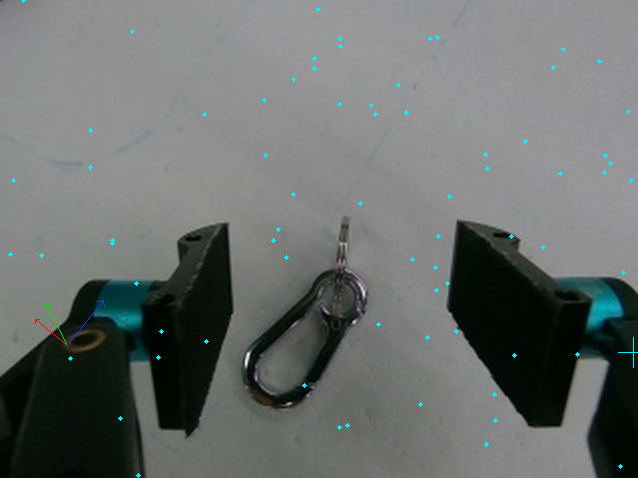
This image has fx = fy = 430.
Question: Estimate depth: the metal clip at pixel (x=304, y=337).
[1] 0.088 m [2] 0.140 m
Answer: [2]

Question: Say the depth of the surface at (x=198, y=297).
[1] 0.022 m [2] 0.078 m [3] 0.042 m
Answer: [2]

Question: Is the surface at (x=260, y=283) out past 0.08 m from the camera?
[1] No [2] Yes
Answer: [2]

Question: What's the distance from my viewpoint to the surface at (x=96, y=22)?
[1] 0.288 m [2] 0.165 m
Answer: [2]

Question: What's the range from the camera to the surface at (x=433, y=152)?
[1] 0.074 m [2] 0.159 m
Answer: [2]

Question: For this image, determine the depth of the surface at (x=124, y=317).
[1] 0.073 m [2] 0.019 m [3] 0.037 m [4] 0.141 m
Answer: [1]

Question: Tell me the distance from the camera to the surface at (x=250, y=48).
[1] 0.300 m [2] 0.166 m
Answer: [2]

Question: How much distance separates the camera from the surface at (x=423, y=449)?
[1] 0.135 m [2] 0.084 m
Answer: [1]

